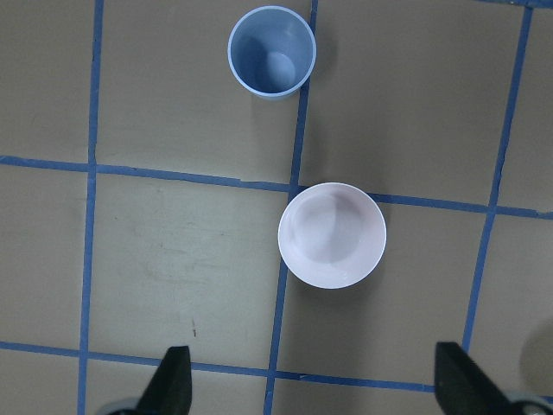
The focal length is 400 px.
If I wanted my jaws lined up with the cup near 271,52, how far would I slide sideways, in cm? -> That's 2.1 cm to the left.
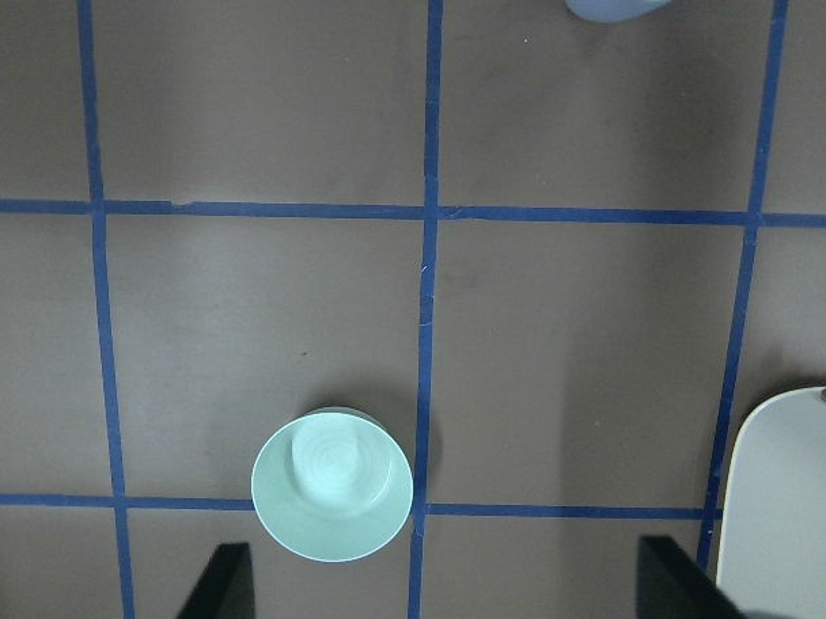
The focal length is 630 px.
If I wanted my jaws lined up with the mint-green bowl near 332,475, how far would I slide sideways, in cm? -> That's 6.4 cm to the left.
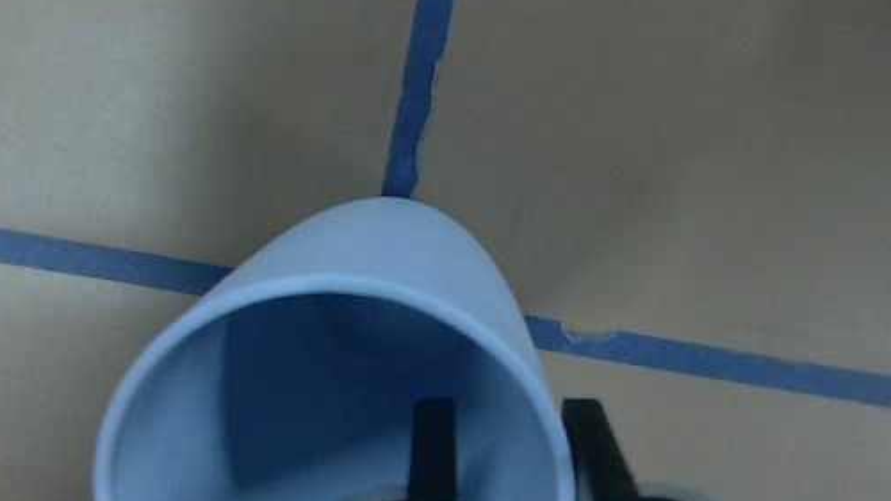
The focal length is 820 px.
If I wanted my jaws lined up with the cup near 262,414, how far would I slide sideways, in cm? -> That's 5.6 cm to the left.
